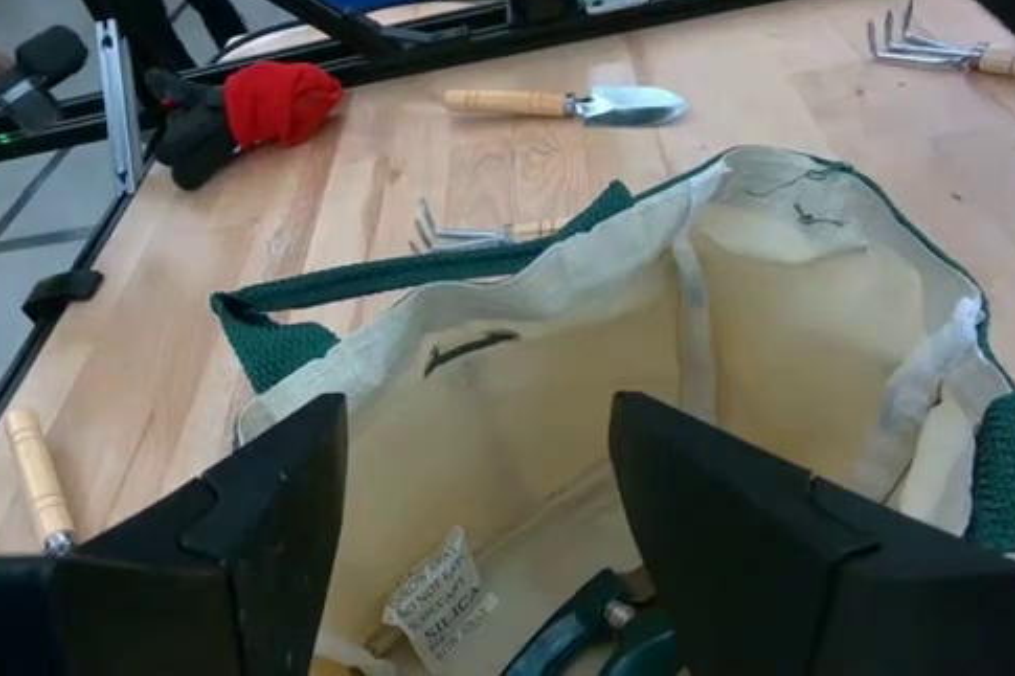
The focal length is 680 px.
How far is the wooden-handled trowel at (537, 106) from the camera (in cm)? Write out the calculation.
True span ≈ 17.5 cm
Endpoints: (446, 106), (687, 106)
Apparent span = 687 − 446 = 241 px
Distance from the camera = focal length × true span / apparent span = 680 × 17.5 / 241 = 49.4 cm
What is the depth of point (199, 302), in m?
0.45
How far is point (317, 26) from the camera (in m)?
0.58
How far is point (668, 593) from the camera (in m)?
0.09
